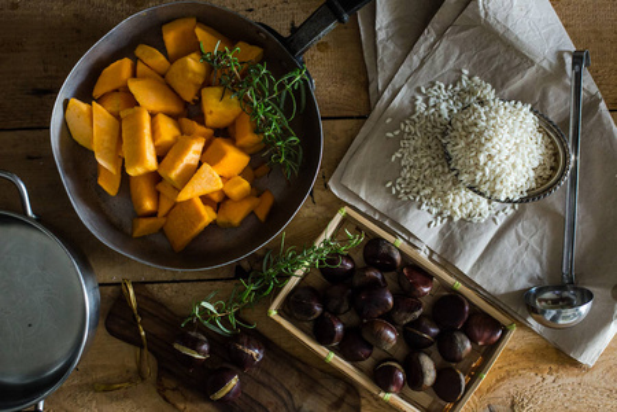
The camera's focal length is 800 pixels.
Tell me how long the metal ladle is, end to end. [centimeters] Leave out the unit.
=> 24.0
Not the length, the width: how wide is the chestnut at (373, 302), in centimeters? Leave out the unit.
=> 3.4
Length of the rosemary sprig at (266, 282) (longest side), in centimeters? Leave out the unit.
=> 17.1
